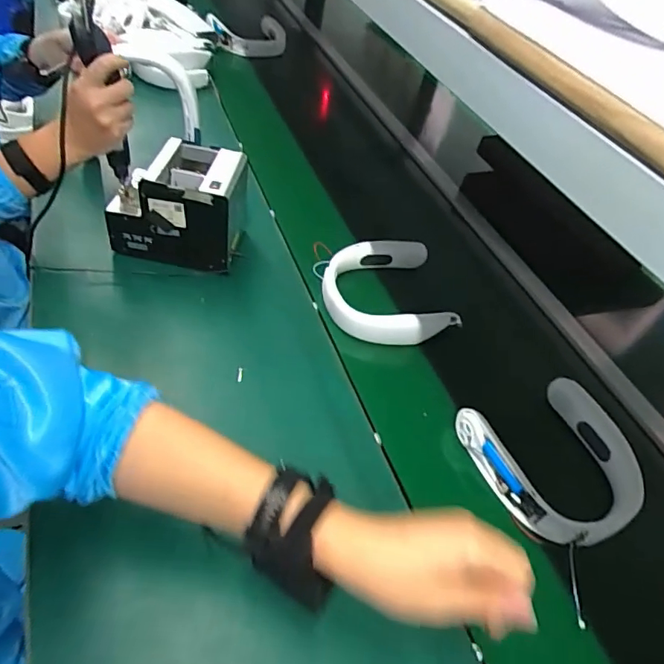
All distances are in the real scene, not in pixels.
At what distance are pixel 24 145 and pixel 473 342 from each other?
1081 mm

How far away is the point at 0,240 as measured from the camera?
0.945 m

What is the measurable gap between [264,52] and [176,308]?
3.441 ft

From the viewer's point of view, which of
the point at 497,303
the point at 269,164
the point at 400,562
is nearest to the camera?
the point at 400,562

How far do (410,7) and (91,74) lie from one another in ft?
1.347

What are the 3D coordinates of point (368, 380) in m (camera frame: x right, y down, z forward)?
(0.058, 0.076, 0.779)

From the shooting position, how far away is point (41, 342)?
0.391m

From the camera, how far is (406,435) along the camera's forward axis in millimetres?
724

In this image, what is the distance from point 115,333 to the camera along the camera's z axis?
722mm

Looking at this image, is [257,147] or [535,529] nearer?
[535,529]

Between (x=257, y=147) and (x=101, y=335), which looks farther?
(x=257, y=147)

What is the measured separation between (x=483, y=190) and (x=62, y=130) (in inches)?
33.29

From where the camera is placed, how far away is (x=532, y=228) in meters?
1.134

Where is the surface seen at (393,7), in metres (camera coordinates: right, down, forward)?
(0.057, -0.301, 0.463)

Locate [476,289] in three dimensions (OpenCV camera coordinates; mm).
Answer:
(386, -113, 1335)

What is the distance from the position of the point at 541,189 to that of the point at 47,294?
95.7 centimetres

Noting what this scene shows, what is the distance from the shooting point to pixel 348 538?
1.256 ft

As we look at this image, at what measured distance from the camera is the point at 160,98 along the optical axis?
1.161 m

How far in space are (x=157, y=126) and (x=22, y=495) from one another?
38.45 inches

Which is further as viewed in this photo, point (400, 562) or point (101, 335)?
point (101, 335)

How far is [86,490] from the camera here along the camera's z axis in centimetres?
41.5

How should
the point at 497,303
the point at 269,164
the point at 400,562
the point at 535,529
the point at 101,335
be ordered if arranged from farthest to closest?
the point at 497,303, the point at 269,164, the point at 101,335, the point at 535,529, the point at 400,562

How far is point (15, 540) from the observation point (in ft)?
1.966
